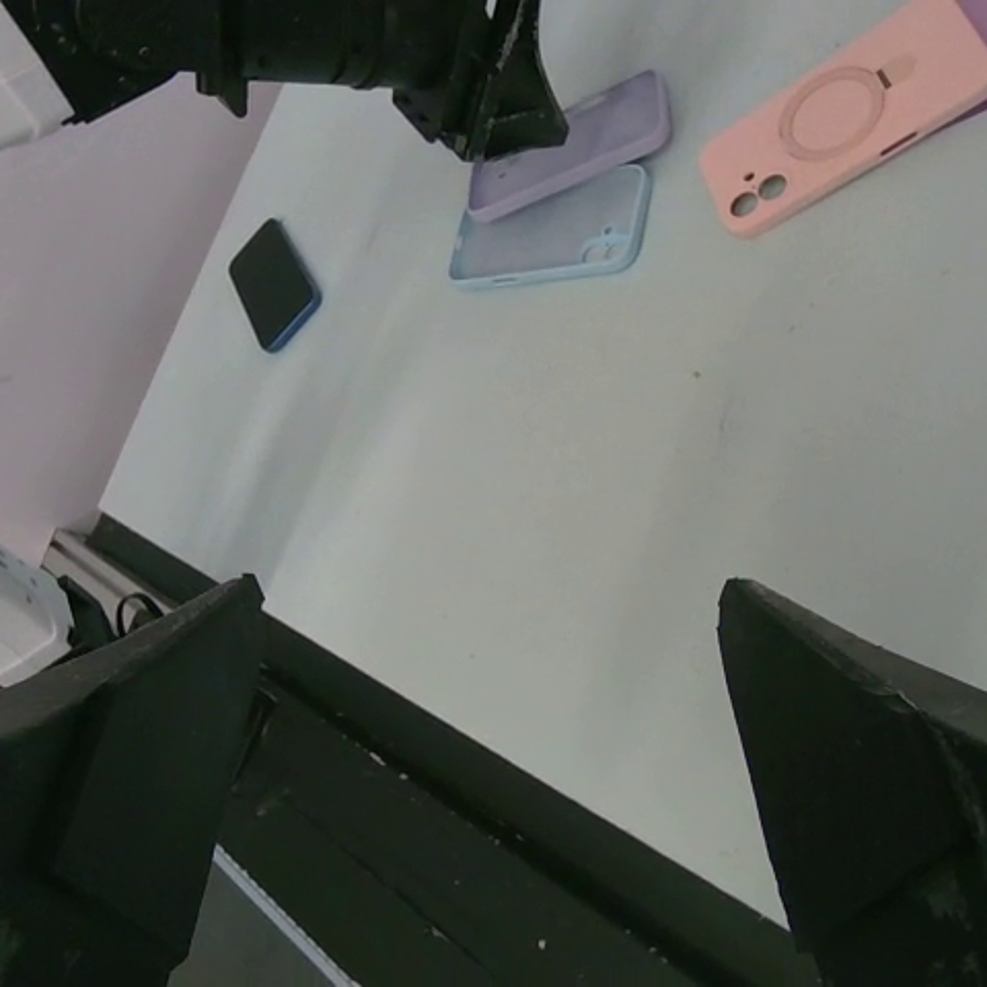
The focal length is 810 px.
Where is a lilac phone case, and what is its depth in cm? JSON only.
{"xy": [622, 124], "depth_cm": 54.7}
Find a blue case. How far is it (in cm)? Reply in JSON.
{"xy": [585, 231], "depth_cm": 54.0}
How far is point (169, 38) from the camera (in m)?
0.322
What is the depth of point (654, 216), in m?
0.512
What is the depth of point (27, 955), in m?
0.077
